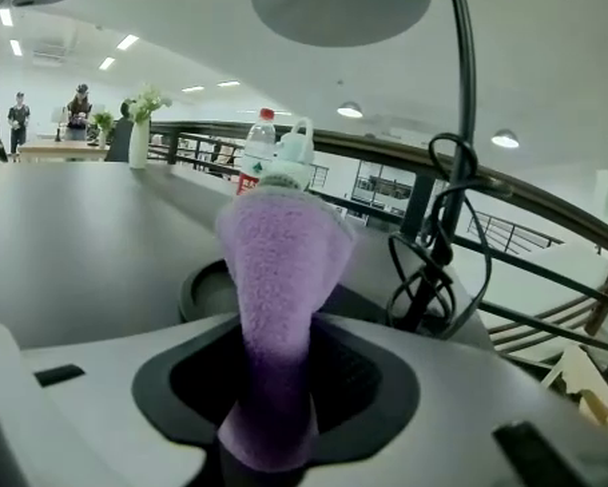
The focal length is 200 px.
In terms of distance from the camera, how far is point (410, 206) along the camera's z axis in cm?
62.0

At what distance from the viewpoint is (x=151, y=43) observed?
4.471 feet

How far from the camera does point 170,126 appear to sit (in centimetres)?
100.3

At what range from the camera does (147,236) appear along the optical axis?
226 millimetres

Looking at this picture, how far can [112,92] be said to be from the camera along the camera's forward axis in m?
3.505

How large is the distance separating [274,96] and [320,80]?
4.182ft

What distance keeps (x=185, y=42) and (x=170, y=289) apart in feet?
11.478

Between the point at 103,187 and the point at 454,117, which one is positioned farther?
the point at 454,117

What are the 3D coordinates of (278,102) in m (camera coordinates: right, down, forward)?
(-0.508, -3.156, 3.845)

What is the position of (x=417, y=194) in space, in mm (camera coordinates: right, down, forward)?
(366, -146, 601)

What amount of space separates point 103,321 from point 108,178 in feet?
1.818

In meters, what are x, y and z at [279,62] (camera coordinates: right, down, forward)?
(-0.382, -3.562, 3.036)

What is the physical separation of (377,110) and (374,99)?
55.6 centimetres

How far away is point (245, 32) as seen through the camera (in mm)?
2125

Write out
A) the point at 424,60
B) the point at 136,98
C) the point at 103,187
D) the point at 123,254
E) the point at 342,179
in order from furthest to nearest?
1. the point at 342,179
2. the point at 424,60
3. the point at 136,98
4. the point at 103,187
5. the point at 123,254

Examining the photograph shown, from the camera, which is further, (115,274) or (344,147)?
(344,147)

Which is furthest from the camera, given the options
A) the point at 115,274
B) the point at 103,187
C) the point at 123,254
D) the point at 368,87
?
the point at 368,87

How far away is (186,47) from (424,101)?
4978 millimetres

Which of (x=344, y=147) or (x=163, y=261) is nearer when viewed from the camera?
(x=163, y=261)

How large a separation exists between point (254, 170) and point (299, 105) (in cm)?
521.8

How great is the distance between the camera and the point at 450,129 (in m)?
4.566

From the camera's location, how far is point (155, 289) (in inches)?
6.06

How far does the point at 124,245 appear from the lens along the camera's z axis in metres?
0.189
